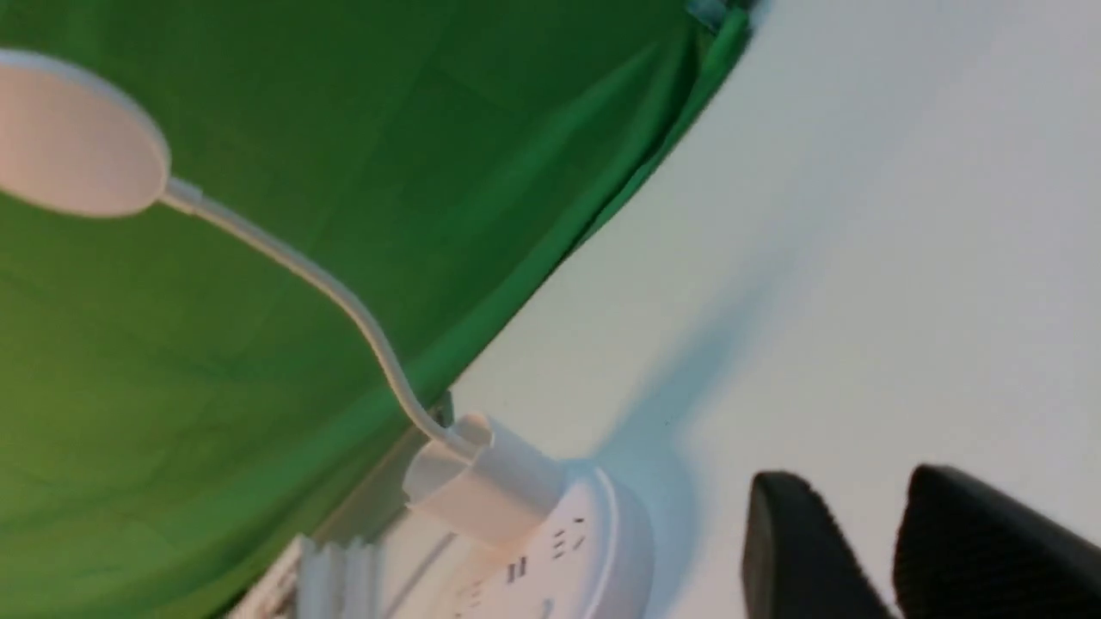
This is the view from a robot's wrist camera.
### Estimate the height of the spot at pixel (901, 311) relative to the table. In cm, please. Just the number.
0.0

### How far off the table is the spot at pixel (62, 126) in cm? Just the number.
30.7

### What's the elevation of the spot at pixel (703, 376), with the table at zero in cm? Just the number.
0.0

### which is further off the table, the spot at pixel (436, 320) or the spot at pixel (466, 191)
spot at pixel (466, 191)

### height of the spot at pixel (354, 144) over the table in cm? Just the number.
18.7

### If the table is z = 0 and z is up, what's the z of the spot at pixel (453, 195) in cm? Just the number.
10.3

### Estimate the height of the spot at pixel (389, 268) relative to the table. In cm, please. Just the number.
10.5

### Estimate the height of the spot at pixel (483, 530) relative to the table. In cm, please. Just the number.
4.9

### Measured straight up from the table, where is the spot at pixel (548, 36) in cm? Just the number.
12.5

